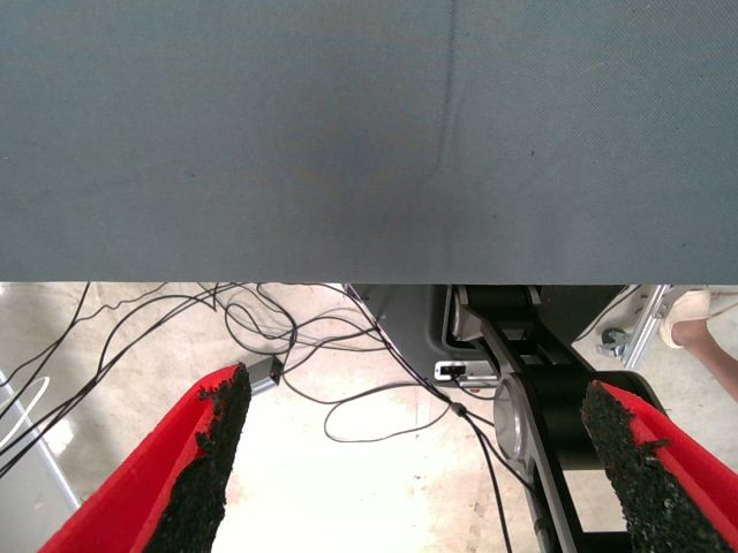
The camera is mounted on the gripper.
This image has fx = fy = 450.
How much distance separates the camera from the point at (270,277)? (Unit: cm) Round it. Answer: I'd say 26 cm.
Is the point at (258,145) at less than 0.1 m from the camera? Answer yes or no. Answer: no
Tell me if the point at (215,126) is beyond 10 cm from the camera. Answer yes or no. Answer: yes
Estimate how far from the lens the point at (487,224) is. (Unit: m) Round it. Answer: Somewhere near 0.24 m.
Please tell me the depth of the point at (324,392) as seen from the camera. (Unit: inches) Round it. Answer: Depth: 60 in.
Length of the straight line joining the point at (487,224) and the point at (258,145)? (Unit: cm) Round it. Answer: They're about 12 cm apart.
